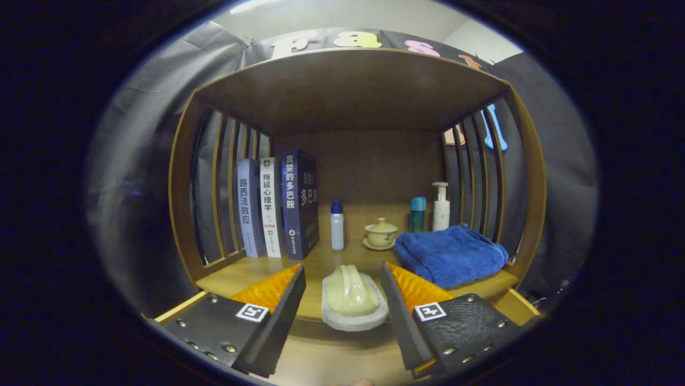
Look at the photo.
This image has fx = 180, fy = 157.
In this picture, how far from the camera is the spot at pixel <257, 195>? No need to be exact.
Around 35 cm
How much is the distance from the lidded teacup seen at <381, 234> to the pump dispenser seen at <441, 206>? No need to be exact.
Around 18 cm
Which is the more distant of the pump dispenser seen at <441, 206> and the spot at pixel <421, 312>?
The pump dispenser seen at <441, 206>
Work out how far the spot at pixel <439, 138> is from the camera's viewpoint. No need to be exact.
Around 47 cm
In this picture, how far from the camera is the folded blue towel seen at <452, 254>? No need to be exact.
Around 21 cm
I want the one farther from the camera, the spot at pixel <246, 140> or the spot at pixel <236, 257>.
The spot at pixel <246, 140>
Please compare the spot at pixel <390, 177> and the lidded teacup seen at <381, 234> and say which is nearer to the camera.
The lidded teacup seen at <381, 234>
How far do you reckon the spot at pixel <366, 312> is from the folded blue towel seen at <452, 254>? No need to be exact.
Around 16 cm
